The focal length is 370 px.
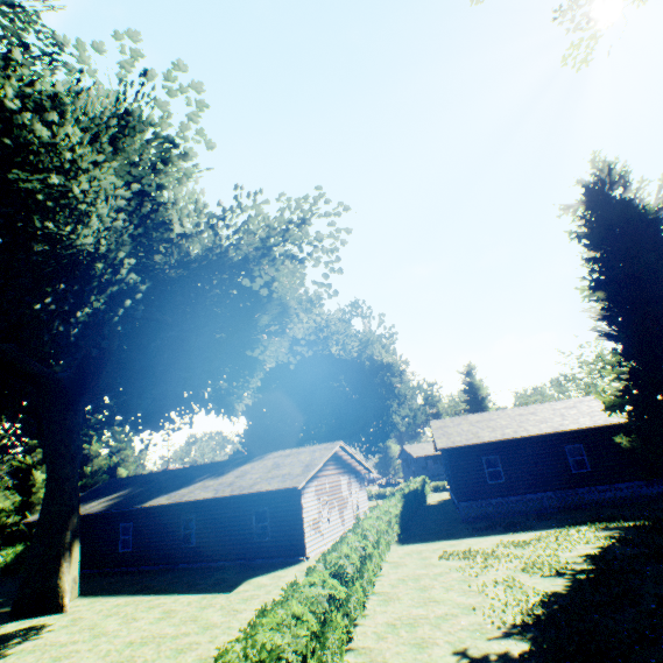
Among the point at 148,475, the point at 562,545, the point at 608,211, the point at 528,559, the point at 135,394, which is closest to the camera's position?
the point at 528,559

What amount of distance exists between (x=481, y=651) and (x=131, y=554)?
74.6 ft

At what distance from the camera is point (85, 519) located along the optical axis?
2538 centimetres

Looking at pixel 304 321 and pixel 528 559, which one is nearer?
pixel 528 559

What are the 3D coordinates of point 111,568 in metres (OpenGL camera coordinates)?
(-13.64, -14.70, -23.42)

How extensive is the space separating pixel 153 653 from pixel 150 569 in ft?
46.4

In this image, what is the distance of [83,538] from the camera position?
2499cm

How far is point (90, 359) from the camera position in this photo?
17106 millimetres

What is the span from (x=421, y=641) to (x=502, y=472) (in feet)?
55.3

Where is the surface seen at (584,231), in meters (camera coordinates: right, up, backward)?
(16.79, 6.62, -24.31)

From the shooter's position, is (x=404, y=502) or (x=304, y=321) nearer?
(x=404, y=502)

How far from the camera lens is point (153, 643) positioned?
11120 mm

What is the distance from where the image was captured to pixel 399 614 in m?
10.5

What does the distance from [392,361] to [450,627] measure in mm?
31542

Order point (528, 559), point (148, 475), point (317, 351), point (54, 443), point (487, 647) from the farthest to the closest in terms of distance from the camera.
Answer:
point (317, 351)
point (148, 475)
point (54, 443)
point (528, 559)
point (487, 647)

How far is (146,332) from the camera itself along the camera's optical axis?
20.1 metres

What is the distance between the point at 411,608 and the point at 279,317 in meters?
11.9

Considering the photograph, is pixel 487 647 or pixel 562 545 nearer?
pixel 487 647

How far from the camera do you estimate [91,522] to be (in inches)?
988

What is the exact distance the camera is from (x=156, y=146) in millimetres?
15758

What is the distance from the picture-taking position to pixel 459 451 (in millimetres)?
24169

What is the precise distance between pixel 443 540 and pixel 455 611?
9.43 metres

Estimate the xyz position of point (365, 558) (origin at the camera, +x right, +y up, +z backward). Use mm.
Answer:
(1163, -7796, -12665)
